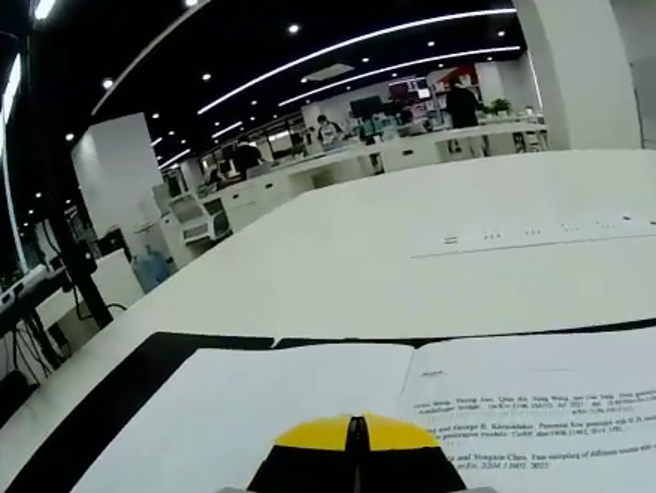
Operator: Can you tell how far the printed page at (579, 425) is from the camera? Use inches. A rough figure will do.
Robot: The depth is 3 in.
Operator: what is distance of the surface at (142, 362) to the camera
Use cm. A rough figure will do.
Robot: The camera is 26 cm from the surface at (142, 362).
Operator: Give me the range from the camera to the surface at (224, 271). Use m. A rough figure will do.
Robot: About 0.46 m from the camera.
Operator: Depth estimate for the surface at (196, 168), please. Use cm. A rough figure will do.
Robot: Looks like 564 cm.
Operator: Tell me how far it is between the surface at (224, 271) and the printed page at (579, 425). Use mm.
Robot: Close to 458 mm.
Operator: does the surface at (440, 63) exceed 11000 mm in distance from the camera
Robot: no
